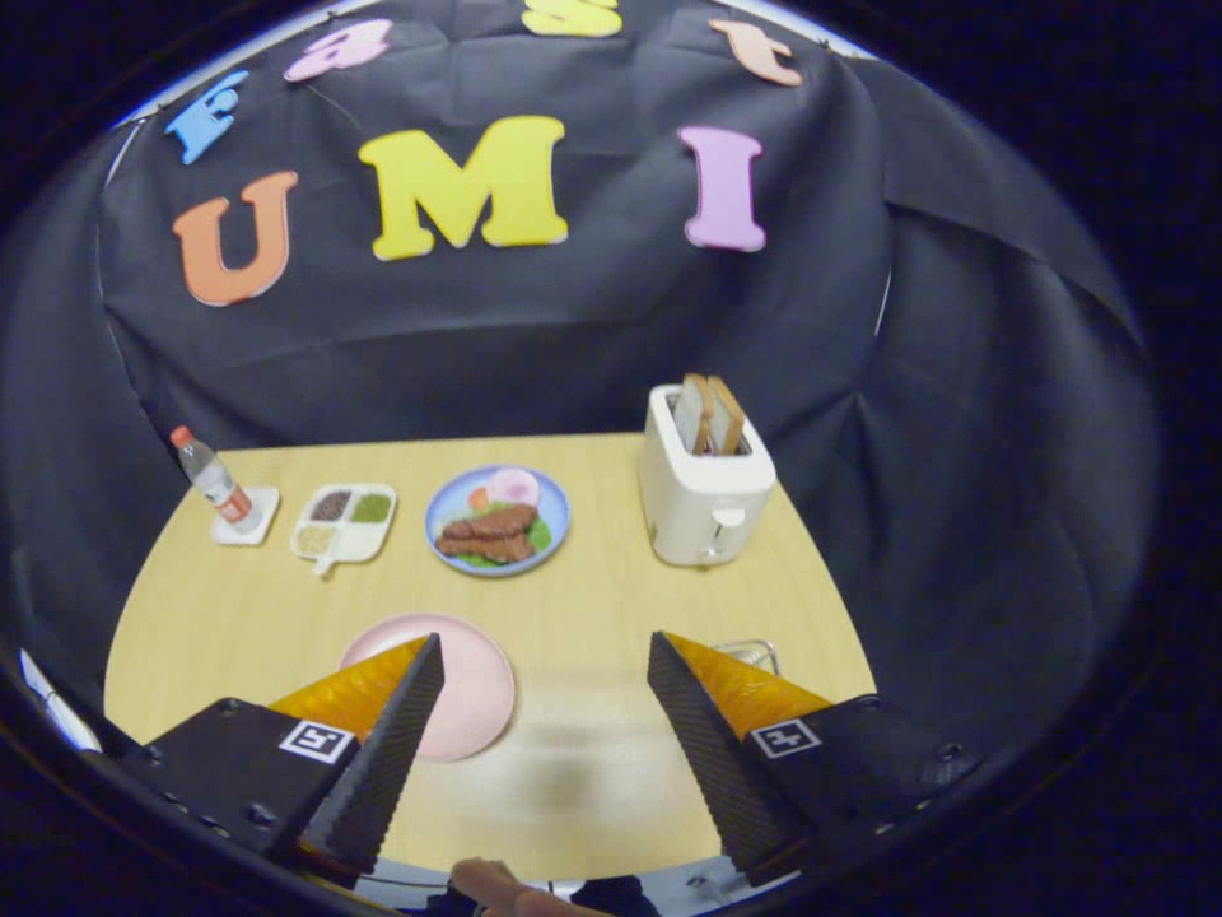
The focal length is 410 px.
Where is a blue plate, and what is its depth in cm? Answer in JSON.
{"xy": [451, 507], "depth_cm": 59.0}
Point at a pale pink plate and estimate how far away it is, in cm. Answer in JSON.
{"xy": [469, 721], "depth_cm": 34.2}
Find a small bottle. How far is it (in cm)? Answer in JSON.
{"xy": [214, 488], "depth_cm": 46.0}
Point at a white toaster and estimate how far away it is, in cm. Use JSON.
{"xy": [705, 492], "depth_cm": 41.3}
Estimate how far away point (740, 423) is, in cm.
45.6
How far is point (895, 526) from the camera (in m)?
0.699
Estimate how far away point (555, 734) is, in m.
0.336
